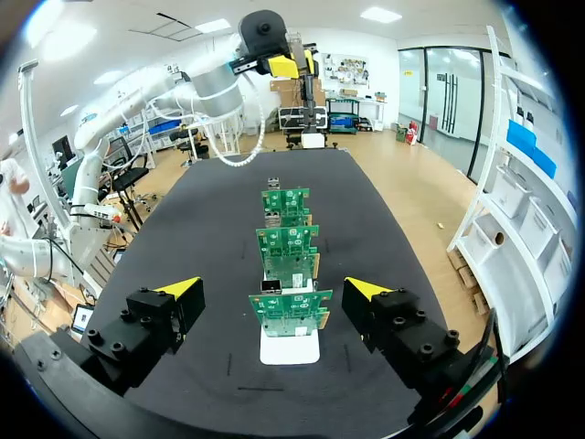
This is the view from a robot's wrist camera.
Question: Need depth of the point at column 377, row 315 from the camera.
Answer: 6.4cm

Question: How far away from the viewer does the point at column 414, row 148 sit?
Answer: 279.1cm

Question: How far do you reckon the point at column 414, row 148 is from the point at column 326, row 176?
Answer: 337.7cm

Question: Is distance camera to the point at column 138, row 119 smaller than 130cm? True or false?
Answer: False

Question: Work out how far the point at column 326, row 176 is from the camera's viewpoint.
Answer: 59.0cm

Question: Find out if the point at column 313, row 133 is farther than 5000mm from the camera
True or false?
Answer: False

